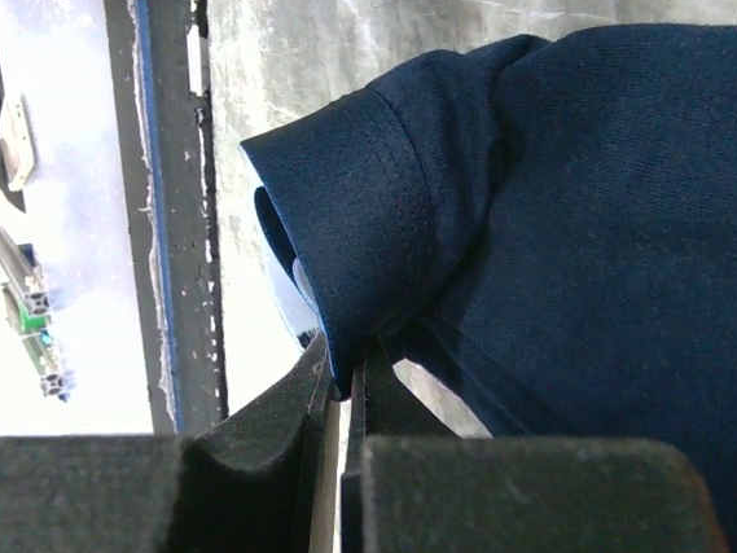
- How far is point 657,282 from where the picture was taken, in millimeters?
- approx. 100 mm
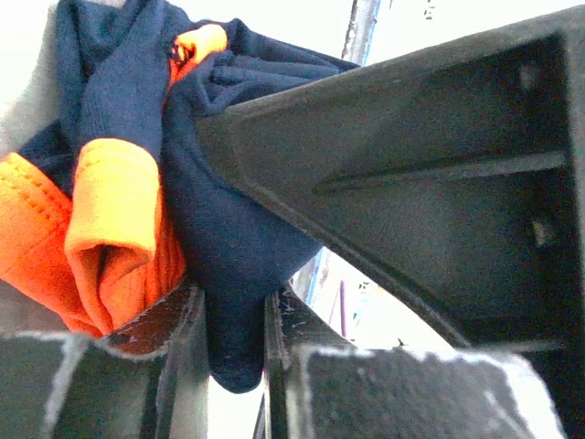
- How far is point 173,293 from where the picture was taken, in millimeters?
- approx. 102 mm
